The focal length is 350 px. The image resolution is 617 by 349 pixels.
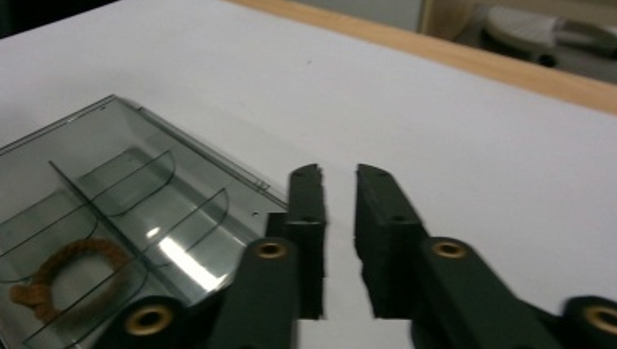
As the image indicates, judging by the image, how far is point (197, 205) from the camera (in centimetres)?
23.9

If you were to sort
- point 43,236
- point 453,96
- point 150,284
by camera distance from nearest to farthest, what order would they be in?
point 150,284, point 43,236, point 453,96

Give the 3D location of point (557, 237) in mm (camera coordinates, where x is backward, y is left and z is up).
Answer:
(-210, -149, -38)

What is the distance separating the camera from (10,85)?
370 mm

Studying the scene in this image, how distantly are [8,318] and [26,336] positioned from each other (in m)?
0.018

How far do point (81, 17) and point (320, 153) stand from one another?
1.518ft

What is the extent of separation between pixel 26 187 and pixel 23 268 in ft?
0.202

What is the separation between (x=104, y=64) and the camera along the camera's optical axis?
39.6 centimetres

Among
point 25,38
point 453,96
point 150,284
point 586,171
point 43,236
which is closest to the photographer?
point 150,284

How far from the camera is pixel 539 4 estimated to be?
1124 mm

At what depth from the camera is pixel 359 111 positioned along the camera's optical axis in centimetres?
31.0

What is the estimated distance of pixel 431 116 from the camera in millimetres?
301

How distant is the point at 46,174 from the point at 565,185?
35.9 cm

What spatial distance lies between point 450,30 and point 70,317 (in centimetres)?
177.3

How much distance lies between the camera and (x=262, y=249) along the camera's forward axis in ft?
0.229

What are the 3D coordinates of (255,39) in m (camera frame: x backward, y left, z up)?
(-0.424, 0.064, 0.163)

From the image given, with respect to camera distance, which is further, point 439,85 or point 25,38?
point 25,38

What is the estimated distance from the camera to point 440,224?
22.1 centimetres

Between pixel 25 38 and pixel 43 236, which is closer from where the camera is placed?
pixel 43 236

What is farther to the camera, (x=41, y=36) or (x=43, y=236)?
(x=41, y=36)

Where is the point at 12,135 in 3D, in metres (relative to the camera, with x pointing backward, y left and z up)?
(-0.306, 0.262, 0.034)

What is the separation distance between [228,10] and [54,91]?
0.252 meters

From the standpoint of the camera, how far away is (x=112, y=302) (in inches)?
7.51
